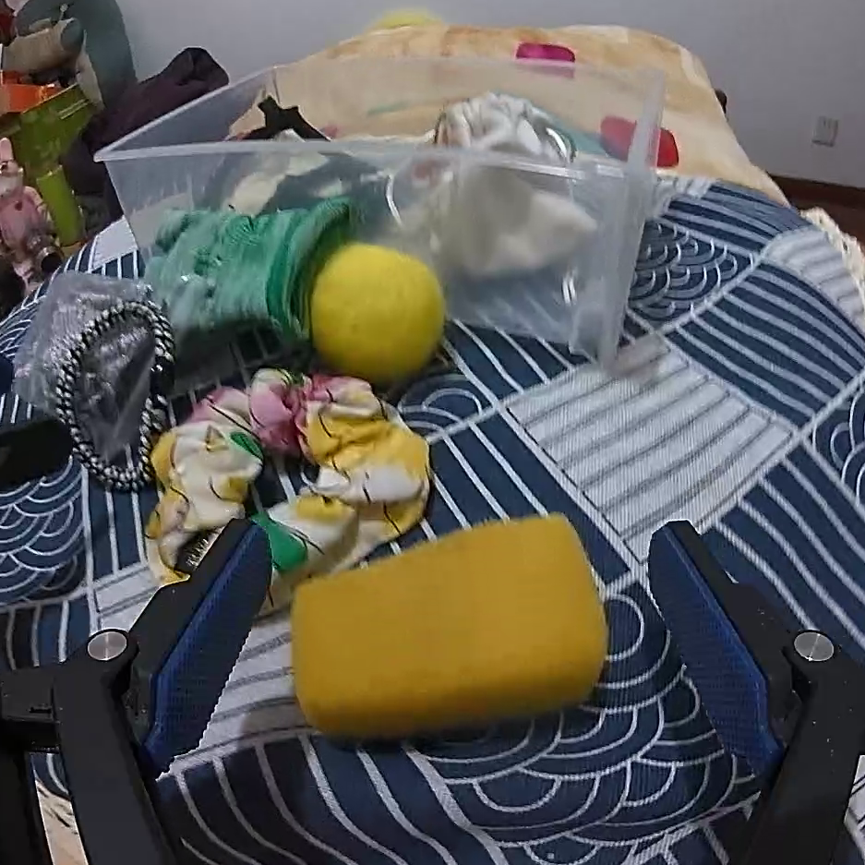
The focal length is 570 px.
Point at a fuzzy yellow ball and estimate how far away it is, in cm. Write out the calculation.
Location: (378, 312)
Endpoints: (311, 293), (441, 334)
Span in pixels = √((441 − 311)² + (334 − 293)²) = 136 px
Real span ≈ 4.5 cm
Distance from the camera = focal length × real span / span in pixels = 570 × 4.5 / 136 = 18.9 cm
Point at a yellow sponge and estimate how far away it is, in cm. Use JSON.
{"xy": [480, 625], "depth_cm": 10.2}
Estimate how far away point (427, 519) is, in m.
0.159
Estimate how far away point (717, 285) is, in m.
0.229
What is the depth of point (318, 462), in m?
0.161
